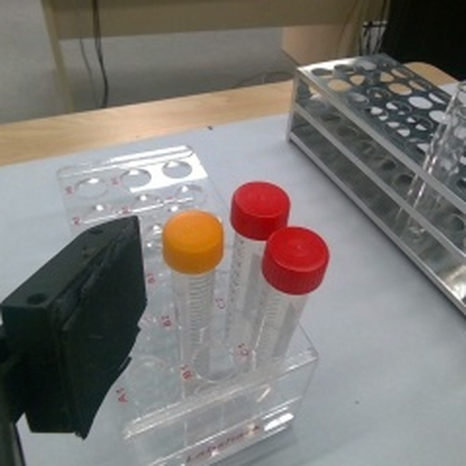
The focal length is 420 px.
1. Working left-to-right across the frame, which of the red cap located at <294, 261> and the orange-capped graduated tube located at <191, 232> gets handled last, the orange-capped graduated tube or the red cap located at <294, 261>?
The red cap.
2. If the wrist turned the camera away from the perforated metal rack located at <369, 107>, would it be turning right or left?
Left.
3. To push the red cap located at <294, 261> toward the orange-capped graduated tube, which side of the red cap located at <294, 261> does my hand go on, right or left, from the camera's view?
Right.
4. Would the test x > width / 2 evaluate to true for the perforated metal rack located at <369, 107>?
Yes.
